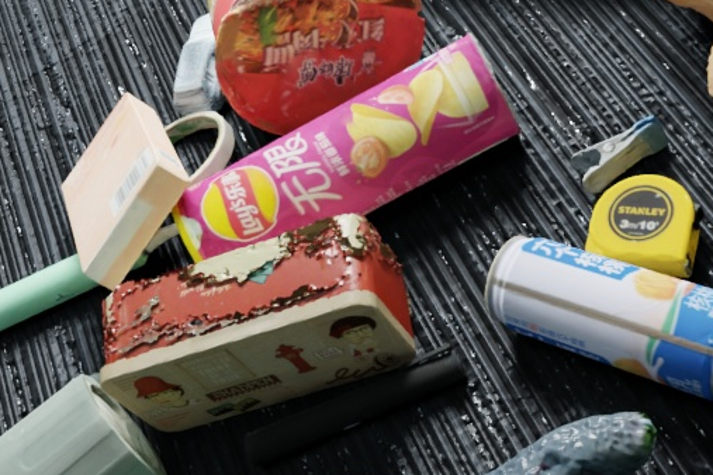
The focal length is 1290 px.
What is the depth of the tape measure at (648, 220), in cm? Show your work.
Edge pixels: (594, 204), (699, 235)
Physical size across the view ≈ 6.0 cm
Size in pixels = √((699 − 594)² + (235 − 204)²) = 109 px
Depth = focal length × physical size ÷ size in pixels = 1290 × 6.0 ÷ 109 = 71.0 cm
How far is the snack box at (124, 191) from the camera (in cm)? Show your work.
Edge pixels: (164, 128), (77, 256)
Physical size across the view ≈ 10.0 cm
Size in pixels = √((164 − 77)² + (256 − 128)²) = 155 px
Depth = focal length × physical size ÷ size in pixels = 1290 × 10.0 ÷ 155 = 83.2 cm
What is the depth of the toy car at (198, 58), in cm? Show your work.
Edge pixels: (201, 15), (214, 111)
Physical size across the view ≈ 7.0 cm
Size in pixels = √((214 − 201)² + (111 − 15)²) = 97 px
Depth = focal length × physical size ÷ size in pixels = 1290 × 7.0 ÷ 97 = 93.1 cm
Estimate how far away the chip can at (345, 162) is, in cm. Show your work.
Edge pixels: (184, 247), (497, 82)
Physical size across the view ≈ 21.7 cm
Size in pixels = √((497 − 184)² + (247 − 82)²) = 354 px
Depth = focal length × physical size ÷ size in pixels = 1290 × 21.7 ÷ 354 = 79.1 cm
